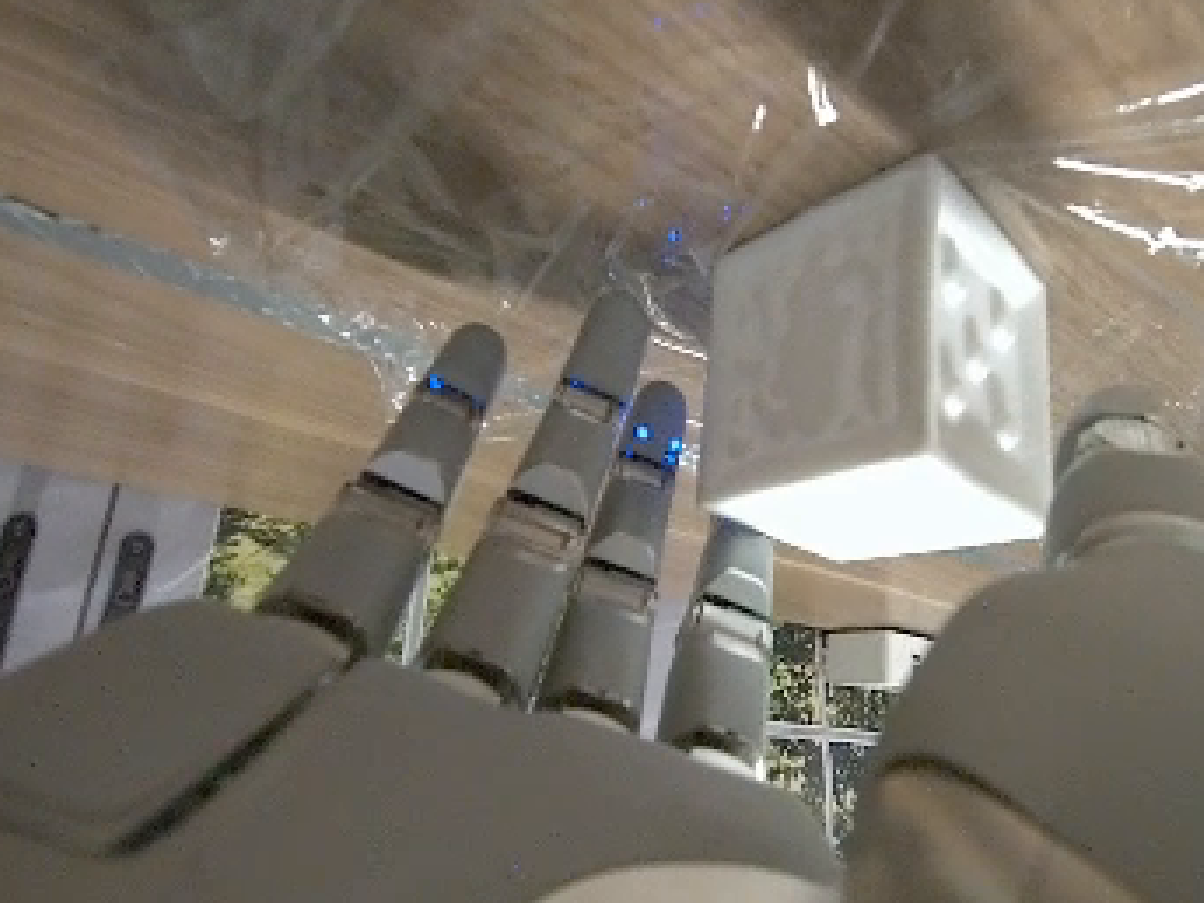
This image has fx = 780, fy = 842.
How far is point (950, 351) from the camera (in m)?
0.131
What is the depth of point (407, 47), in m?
0.122
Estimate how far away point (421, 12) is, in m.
0.116
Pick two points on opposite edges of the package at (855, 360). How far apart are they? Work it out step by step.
Actual size ≈ 6.4 cm
Opposite edges: (712, 364), (1048, 356)
Size in pixels = √((1048 − 712)² + (364 − 356)²) = 336 px
